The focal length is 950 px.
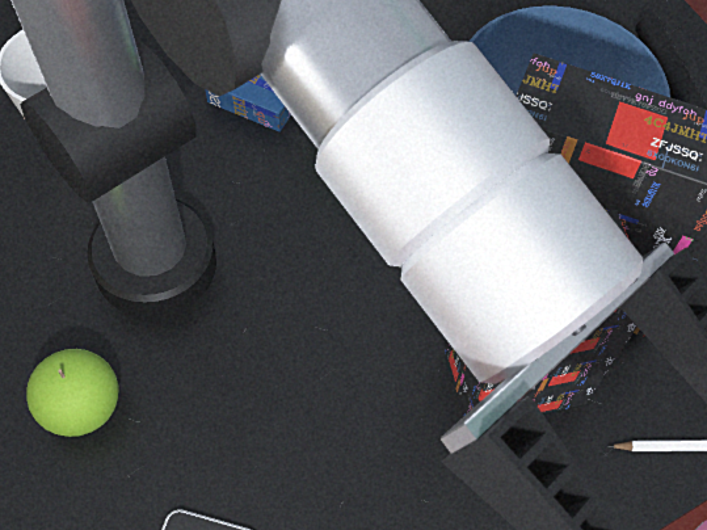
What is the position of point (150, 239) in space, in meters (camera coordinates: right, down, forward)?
(-0.146, -0.018, 0.692)

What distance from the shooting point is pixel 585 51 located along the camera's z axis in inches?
33.99

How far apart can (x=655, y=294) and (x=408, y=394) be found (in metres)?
0.416

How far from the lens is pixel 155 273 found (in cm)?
73.3

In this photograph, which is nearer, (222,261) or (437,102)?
(437,102)

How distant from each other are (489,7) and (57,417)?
0.560 meters

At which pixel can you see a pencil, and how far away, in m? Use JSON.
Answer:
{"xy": [681, 445], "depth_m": 0.706}

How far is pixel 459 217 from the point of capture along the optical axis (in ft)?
0.923

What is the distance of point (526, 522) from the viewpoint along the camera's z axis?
26.7 cm

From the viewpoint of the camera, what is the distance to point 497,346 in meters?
0.283

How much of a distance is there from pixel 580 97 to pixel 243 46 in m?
0.369

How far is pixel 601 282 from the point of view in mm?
276

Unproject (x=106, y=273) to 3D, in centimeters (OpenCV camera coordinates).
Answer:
(-18.8, 0.7, 73.5)

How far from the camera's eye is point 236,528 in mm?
669

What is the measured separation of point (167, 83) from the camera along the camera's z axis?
593 mm

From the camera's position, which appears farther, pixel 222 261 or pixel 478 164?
pixel 222 261
